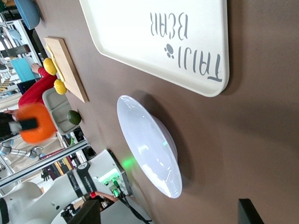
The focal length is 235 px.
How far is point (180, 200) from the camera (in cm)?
52.7
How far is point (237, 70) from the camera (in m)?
0.23
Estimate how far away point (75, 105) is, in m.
1.28
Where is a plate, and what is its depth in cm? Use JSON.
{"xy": [150, 146], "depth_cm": 50.3}
